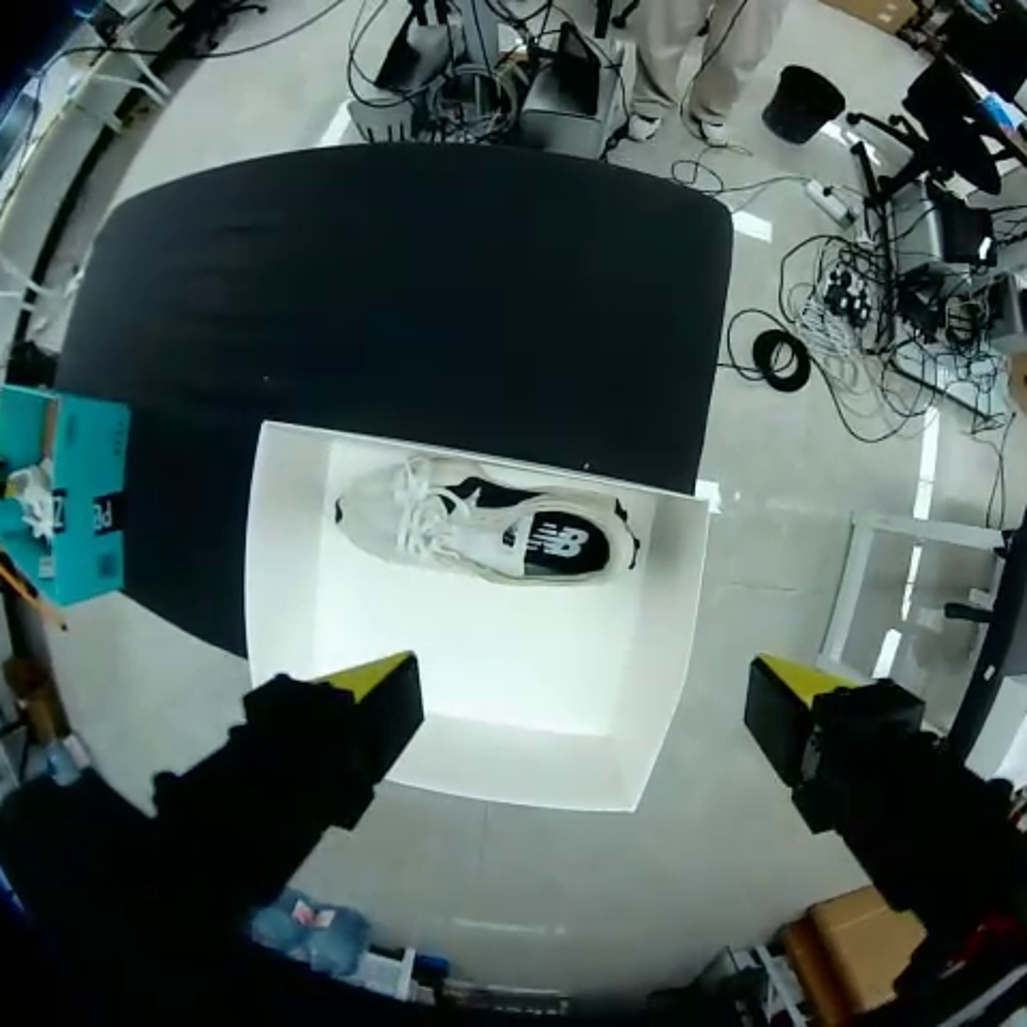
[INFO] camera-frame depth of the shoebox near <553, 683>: 48.1cm
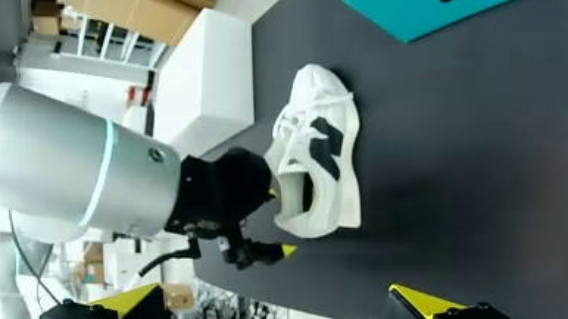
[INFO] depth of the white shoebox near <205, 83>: 65.2cm
